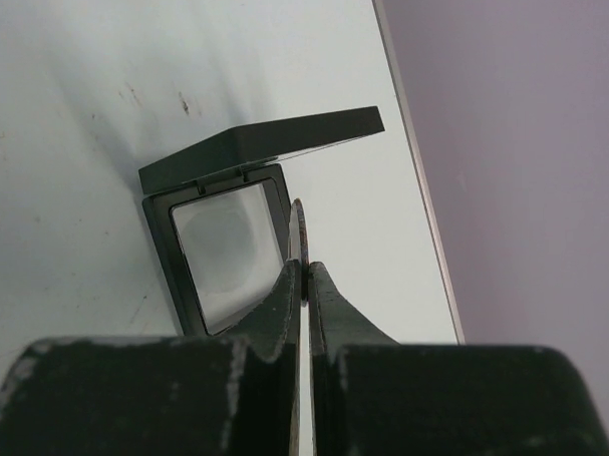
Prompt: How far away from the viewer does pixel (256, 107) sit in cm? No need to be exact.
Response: Maybe 20 cm.

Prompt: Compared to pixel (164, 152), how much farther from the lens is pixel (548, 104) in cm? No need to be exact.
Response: The gap is 11 cm.

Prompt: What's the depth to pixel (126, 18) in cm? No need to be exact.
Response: The camera is 16 cm from pixel (126, 18).

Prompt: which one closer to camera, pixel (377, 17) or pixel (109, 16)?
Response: Pixel (109, 16) is nearer.

